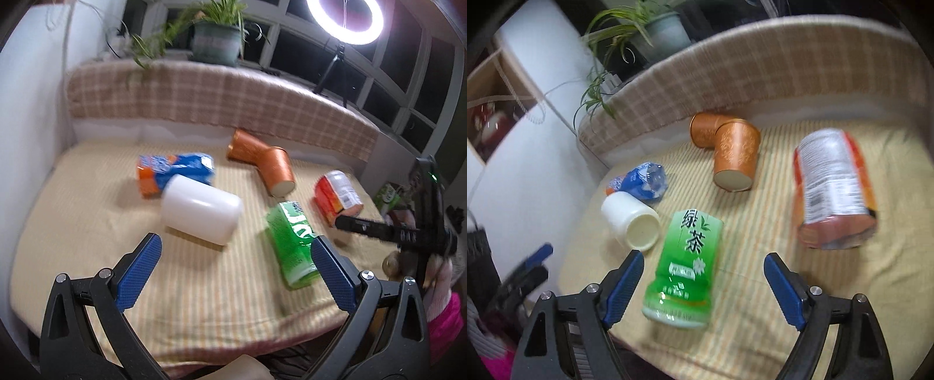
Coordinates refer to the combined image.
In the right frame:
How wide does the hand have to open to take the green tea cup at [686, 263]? roughly 5.5 centimeters
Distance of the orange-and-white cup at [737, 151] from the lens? roughly 21.8 centimeters
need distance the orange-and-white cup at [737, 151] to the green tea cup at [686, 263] roughly 14.6 centimeters
